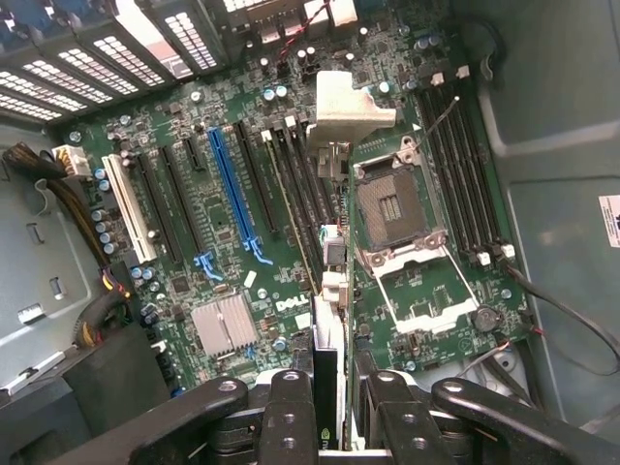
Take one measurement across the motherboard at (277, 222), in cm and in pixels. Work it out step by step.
Actual span ≈ 30.7 cm
Edges: (127, 266), (491, 162)
Span in the image = √((491 - 127)² + (266 - 162)²) = 379 px
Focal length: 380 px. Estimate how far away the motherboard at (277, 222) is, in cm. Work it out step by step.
Distance = focal length · actual span / span in the image = 380 · 30.7 / 379 = 30.8 cm
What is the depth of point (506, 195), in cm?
30.7
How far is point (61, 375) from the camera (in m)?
0.20
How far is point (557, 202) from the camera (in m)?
0.25
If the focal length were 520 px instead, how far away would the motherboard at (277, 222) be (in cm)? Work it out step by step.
Distance = focal length · actual span / span in the image = 520 · 30.7 / 379 = 42.1 cm
